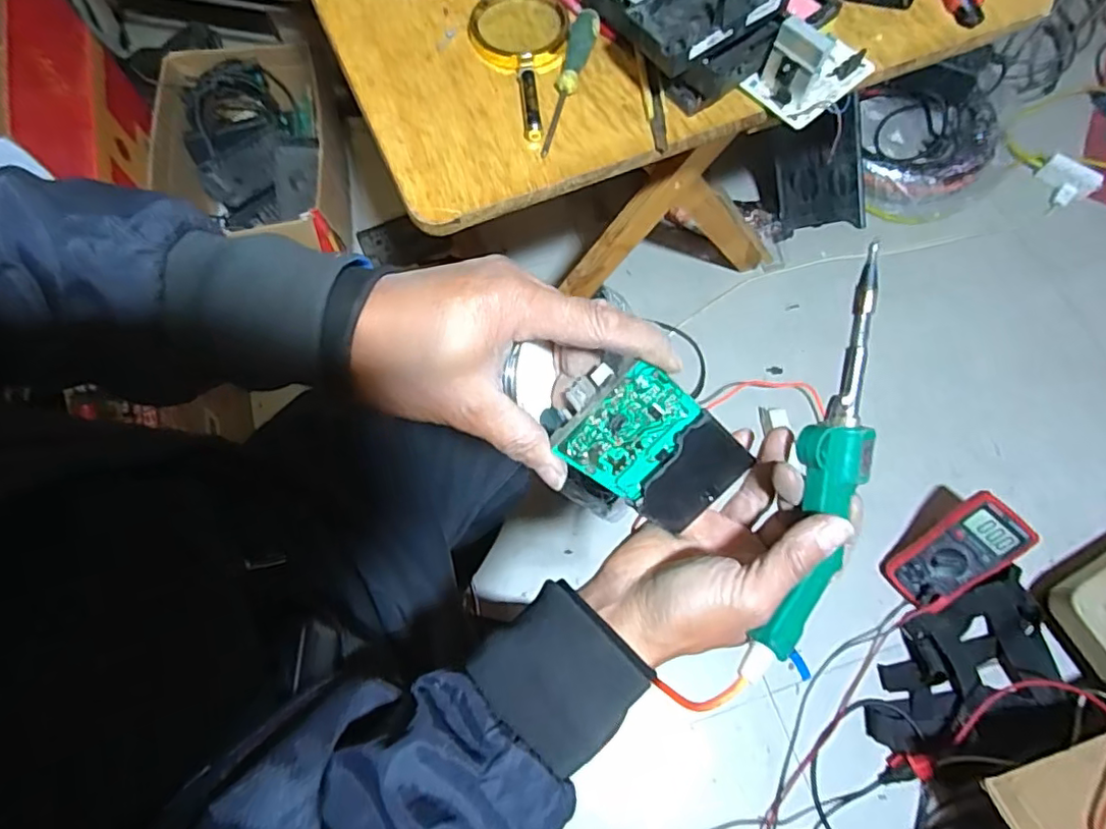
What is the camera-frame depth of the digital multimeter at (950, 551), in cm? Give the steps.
Edges: (902, 597), (1015, 511)
Physical size across the view ≈ 20.4 cm
Size in pixels = sqrt((1015 - 902)^2 + (597 - 511)^2) = 142 px
Focal length ≈ 600 px
Distance from the camera = focal length * physical size / size in pixels = 600 * 20.4 / 142 = 86.2 cm
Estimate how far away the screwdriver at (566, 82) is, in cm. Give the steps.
Edges: (592, 9), (542, 157)
Physical size across the view ≈ 13.7 cm
Size in pixels = sqrt((592 - 542)^2 + (157 - 9)^2) = 156 px
Distance from the camera = focal length * physical size / size in pixels = 600 * 13.7 / 156 = 52.7 cm
